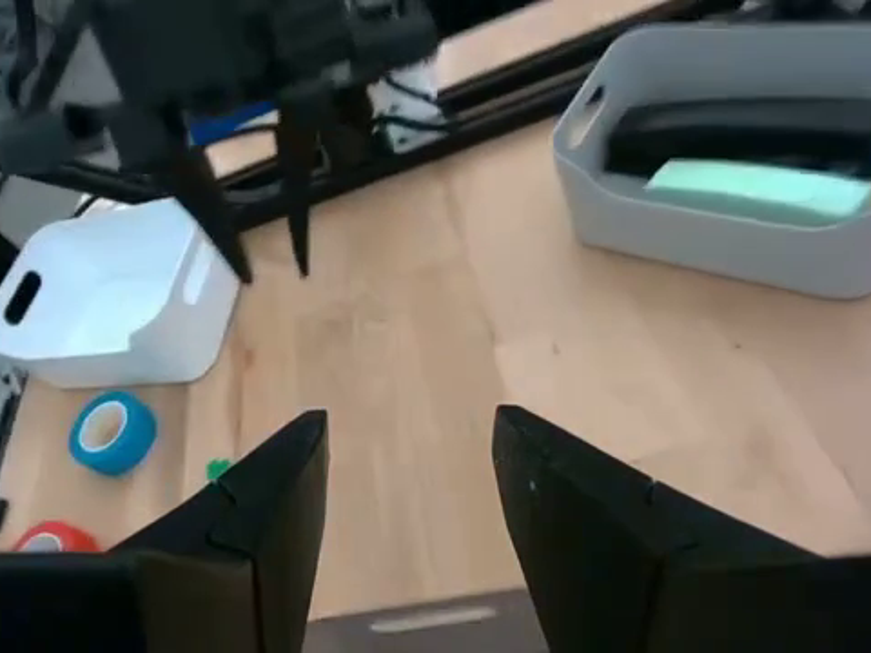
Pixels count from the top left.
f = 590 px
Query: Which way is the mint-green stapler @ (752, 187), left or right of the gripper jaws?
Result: right
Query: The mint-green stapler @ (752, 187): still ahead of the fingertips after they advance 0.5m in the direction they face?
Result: no
